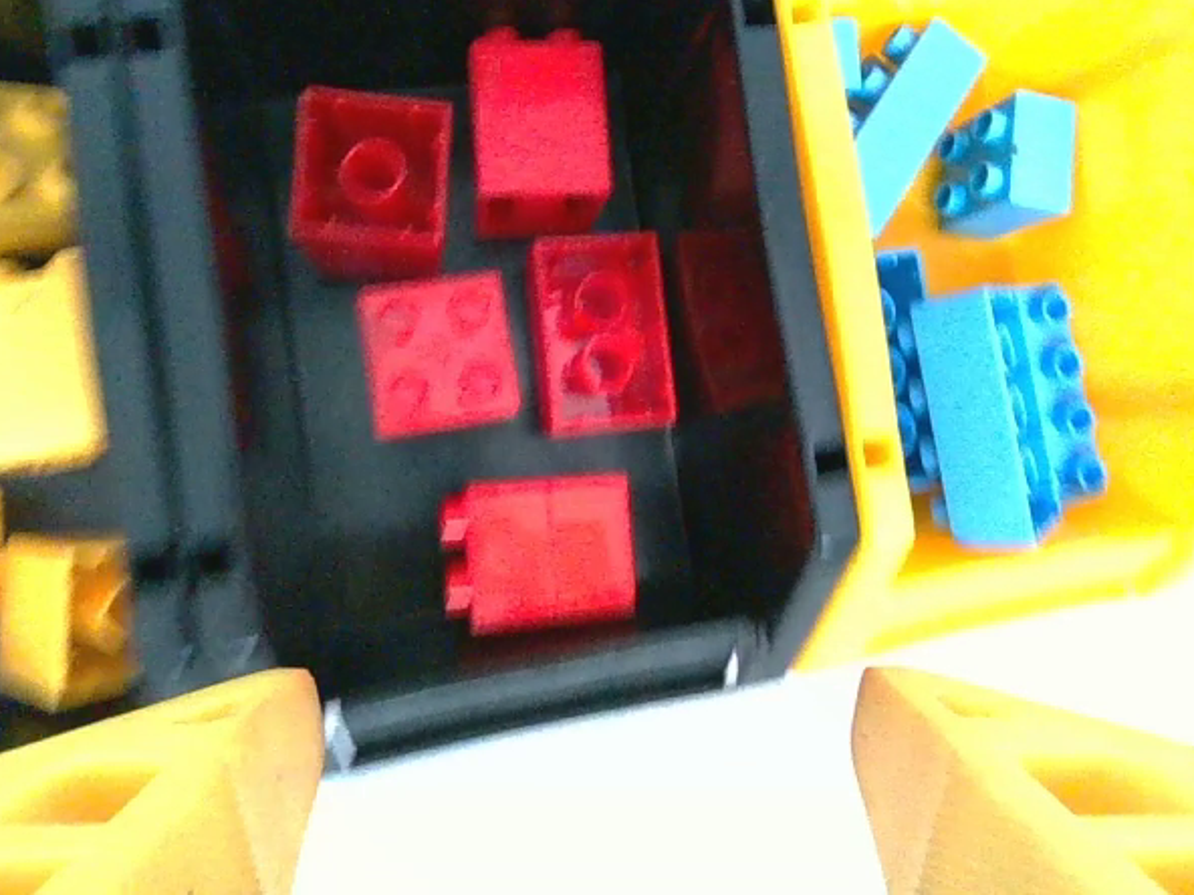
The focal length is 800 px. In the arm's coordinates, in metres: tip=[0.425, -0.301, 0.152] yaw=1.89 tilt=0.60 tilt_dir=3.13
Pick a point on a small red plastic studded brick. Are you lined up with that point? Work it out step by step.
Small red plastic studded brick: pixel (543, 543)
Where the gripper would land, going straight down: (497, 613)
Offset right in the image ~ 0.010 m
Offset up in the image ~ 0.016 m
Image right, in the arm's axes = (cos(yaw), sin(yaw)) = (cos(1.89), sin(1.89)) = (-0.314, 0.949)
Image up, in the arm's axes = (-sin(yaw), cos(yaw)) = (-0.949, -0.314)
Move = offset right * image right + offset up * image up = 0.010 * (-0.314, 0.949) + 0.016 * (-0.949, -0.314) = (-0.018, 0.004) m
New position = tip + move = (0.425, -0.301) + (-0.018, 0.004) = (0.407, -0.297) m
Distance to move = sqrt((-0.018)**2 + 0.004**2) = 0.018 m
Lined up (within 0.02 m)? 0.018 < 0.02, so yes
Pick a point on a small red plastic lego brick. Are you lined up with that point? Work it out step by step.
Small red plastic lego brick: pixel (370, 188)
Where the gripper would land, going straight down: (497, 613)
Offset right in the image ~ -0.030 m
Offset up in the image ~ 0.095 m
Image right, in the arm's axes = (cos(yaw), sin(yaw)) = (cos(1.89), sin(1.89)) = (-0.314, 0.949)
Image up, in the arm's axes = (-sin(yaw), cos(yaw)) = (-0.949, -0.314)
Move = offset right * image right + offset up * image up = -0.030 * (-0.314, 0.949) + 0.095 * (-0.949, -0.314) = (-0.081, -0.058) m
New position = tip + move = (0.425, -0.301) + (-0.081, -0.058) = (0.344, -0.359) m
Distance to move = sqrt((-0.081)**2 + (-0.058)**2) = 0.100 m
Lined up (within 0.02 m)? 0.100 >= 0.02, so no
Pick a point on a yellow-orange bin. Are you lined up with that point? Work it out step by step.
Yellow-orange bin: pixel (1112, 19)
Where the gripper would land, going straight down: (497, 613)
Offset right in the image ~ 0.155 m
Offset up in the image ~ 0.148 m
Image right, in the arm's axes = (cos(yaw), sin(yaw)) = (cos(1.89), sin(1.89)) = (-0.314, 0.949)
Image up, in the arm's axes = (-sin(yaw), cos(yaw)) = (-0.949, -0.314)
Move = offset right * image right + offset up * image up = 0.155 * (-0.314, 0.949) + 0.148 * (-0.949, -0.314) = (-0.189, 0.101) m
New position = tip + move = (0.425, -0.301) + (-0.189, 0.101) = (0.236, -0.200) m
Distance to move = sqrt((-0.189)**2 + 0.101**2) = 0.214 m
Lined up (within 0.02 m)? 0.214 >= 0.02, so no
